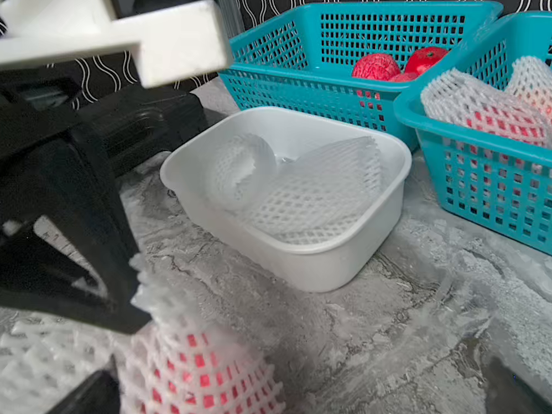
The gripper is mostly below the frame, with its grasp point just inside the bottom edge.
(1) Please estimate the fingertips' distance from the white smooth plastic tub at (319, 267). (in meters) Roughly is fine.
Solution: 0.19
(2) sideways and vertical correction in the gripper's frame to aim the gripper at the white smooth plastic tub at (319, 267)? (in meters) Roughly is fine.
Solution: 0.01 right, 0.09 down
